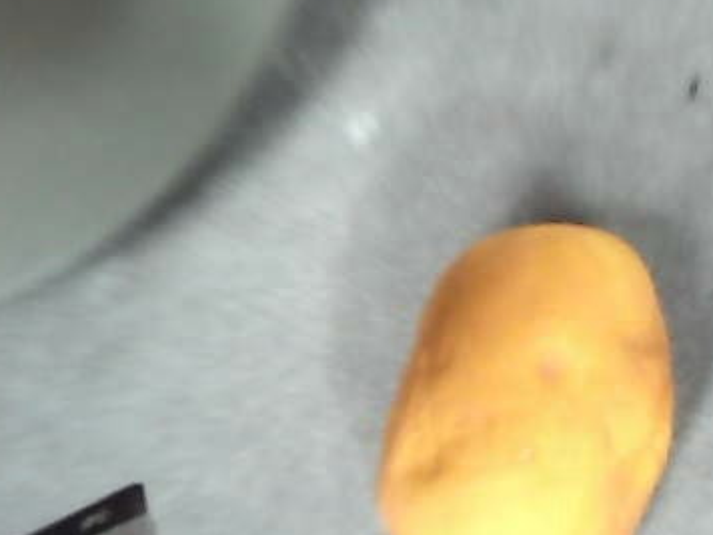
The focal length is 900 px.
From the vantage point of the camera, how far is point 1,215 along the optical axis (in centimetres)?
19.2

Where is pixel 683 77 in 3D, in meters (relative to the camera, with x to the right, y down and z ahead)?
(0.085, -0.050, 0.230)

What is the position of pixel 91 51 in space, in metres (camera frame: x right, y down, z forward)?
(-0.047, -0.038, 0.172)

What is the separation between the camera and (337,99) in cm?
25.0

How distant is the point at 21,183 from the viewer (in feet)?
0.612

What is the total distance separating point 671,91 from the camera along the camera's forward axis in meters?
0.230

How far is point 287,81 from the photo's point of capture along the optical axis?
25.4 centimetres

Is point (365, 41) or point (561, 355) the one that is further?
point (365, 41)

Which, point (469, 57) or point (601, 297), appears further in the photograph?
point (469, 57)

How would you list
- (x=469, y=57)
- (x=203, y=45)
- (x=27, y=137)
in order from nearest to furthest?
(x=27, y=137) → (x=203, y=45) → (x=469, y=57)

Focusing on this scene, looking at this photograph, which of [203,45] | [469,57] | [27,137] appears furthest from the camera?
[469,57]

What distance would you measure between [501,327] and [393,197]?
7.2 cm

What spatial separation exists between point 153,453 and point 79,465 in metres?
0.021

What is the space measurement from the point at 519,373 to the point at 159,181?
0.327ft

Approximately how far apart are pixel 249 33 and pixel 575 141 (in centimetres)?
8.6

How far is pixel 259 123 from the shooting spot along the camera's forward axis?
255 millimetres

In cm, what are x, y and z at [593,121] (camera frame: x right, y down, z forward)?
(6.2, -3.8, 23.4)

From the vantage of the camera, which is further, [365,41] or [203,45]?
[365,41]

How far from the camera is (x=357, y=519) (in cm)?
23.9

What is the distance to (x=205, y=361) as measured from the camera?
0.252 metres

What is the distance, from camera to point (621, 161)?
0.231 metres

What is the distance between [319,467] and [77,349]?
0.247ft

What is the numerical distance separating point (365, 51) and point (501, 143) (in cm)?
4.5
